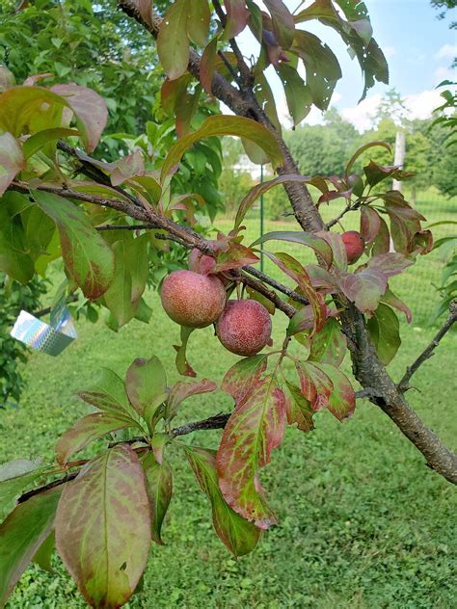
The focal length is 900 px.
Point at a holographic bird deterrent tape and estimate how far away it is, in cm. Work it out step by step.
Position in the image: (45, 330)
Edges: (11, 333), (74, 328)
Apparent span = √((74 − 11)² + (333 − 328)²) = 63 px
Physical span ≈ 8.9 cm
Distance from the camera = focal length × physical span ÷ apparent span = 900 × 8.9 ÷ 63 = 127.1 cm
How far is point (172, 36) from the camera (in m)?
0.65
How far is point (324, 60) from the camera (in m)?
0.76
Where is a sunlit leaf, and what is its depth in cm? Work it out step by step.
Position in the image: (221, 510)
Edges: (191, 446), (247, 553)
Apparent span = √((247 − 191)² + (553 − 446)²) = 121 px
Physical span ≈ 7.3 cm
Distance from the camera = focal length × physical span ÷ apparent span = 900 × 7.3 ÷ 121 = 54.3 cm
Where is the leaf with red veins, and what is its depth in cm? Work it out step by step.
Position in the image: (251, 450)
Edges: (241, 514), (262, 379)
Apparent span = √((262 − 241)² + (514 − 379)²) = 137 px
Physical span ≈ 7.8 cm
Distance from the camera = focal length × physical span ÷ apparent span = 900 × 7.8 ÷ 137 = 51.2 cm
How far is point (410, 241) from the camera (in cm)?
72.8
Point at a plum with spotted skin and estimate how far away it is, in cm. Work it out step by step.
Position in the image: (193, 298)
Edges: (161, 290), (224, 306)
Apparent span = √((224 − 161)² + (306 − 290)²) = 65 px
Physical span ≈ 3.9 cm
Distance from the camera = focal length × physical span ÷ apparent span = 900 × 3.9 ÷ 65 = 54.0 cm
